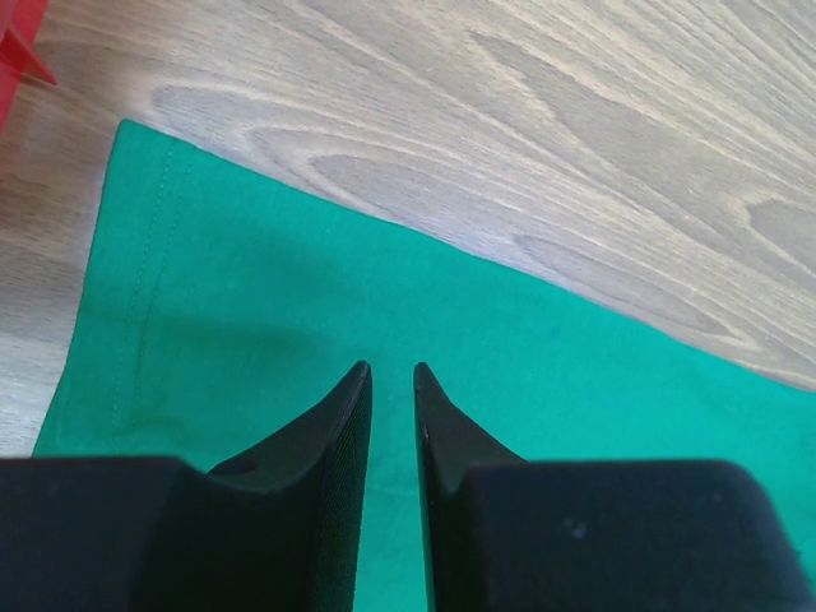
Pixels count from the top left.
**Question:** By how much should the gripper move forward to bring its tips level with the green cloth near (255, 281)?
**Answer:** Roughly 4.6 centimetres.

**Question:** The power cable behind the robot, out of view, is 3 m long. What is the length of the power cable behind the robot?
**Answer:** The power cable is 3 m long.

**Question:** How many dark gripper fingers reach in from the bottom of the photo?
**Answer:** Two dark gripper fingers reach in from the bottom.

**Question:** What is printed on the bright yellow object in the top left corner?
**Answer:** The object in the top left corner is red, not yellow, and no print can be seen on it.

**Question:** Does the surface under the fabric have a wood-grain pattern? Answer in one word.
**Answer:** Yes

